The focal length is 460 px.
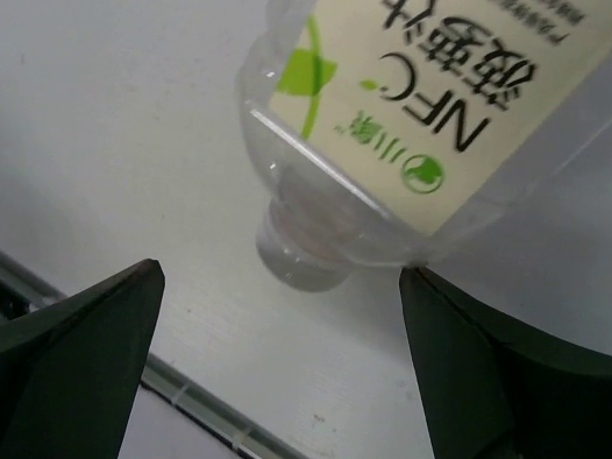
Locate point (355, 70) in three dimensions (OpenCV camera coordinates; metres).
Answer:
(0.010, -0.034, 0.096)

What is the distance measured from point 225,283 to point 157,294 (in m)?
0.129

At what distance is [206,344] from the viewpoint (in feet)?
1.029

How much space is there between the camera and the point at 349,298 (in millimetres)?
230

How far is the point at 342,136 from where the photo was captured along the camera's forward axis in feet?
0.345

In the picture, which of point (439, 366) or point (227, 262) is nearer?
point (439, 366)

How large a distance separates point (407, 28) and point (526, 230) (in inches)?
4.41

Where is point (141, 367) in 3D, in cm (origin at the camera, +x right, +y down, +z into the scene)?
(-4.9, 4.1, 13.5)

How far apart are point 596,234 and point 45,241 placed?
0.391m

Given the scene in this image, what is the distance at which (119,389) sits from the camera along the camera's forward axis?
0.381ft

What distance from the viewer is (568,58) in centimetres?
7.6

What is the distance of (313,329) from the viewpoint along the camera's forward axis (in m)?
0.252

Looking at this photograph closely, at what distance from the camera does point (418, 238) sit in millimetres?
111

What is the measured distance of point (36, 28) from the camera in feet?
0.899

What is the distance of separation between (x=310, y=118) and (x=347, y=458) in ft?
0.802

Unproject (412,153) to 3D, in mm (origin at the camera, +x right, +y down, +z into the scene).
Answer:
(23, -16, 98)

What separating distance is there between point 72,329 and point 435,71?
8.9 centimetres

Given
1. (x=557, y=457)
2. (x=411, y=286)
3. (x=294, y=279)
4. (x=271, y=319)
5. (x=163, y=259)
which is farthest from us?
(x=163, y=259)

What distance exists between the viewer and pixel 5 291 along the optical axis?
454 millimetres

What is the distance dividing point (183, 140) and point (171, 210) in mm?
49

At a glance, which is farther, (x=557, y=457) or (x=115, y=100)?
(x=115, y=100)

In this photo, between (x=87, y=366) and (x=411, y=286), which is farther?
(x=411, y=286)

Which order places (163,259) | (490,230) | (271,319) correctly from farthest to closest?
(163,259)
(271,319)
(490,230)
